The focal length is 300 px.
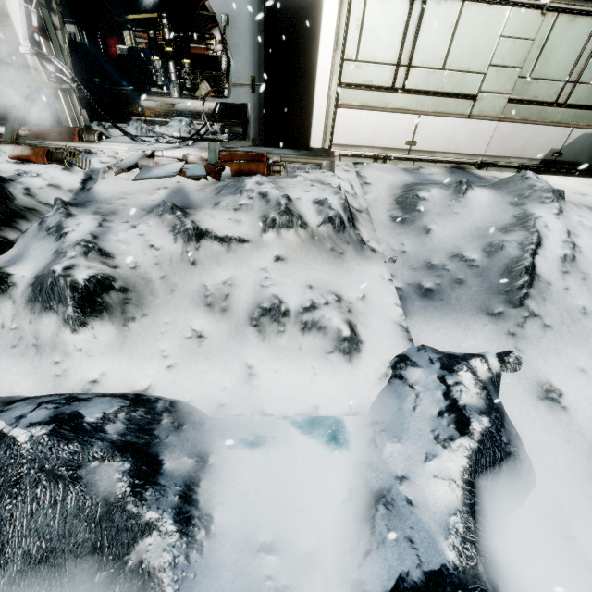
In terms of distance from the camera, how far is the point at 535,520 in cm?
254

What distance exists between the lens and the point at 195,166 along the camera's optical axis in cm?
525

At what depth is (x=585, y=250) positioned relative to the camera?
4.45 meters

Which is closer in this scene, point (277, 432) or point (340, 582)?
point (340, 582)

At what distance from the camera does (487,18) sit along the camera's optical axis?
5.45 metres

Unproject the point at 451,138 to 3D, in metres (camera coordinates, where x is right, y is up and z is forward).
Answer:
(3.53, 3.57, 6.70)

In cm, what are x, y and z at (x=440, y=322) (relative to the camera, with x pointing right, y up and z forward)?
(190, -35, 389)

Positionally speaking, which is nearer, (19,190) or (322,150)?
(19,190)

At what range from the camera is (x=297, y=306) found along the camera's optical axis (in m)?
3.47

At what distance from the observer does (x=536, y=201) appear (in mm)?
4957

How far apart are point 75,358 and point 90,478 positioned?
4.67 ft

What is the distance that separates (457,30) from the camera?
18.2 feet

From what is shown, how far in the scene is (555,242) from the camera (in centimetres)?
439

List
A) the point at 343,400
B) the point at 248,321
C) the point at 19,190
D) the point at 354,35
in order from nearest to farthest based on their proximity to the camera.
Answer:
the point at 343,400, the point at 248,321, the point at 19,190, the point at 354,35

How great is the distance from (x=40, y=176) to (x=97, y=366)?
3741 mm

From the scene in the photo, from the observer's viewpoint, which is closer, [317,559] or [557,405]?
[317,559]

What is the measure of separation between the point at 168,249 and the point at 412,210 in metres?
4.13

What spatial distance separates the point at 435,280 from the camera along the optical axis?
14.1ft

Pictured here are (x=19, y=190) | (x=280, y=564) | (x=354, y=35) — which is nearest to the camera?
(x=280, y=564)

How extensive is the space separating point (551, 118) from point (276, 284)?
24.9ft

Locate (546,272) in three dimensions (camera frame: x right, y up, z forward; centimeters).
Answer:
(346, 33, 409)

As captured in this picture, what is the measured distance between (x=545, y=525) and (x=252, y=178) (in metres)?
5.03

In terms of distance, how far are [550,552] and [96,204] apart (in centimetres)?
650
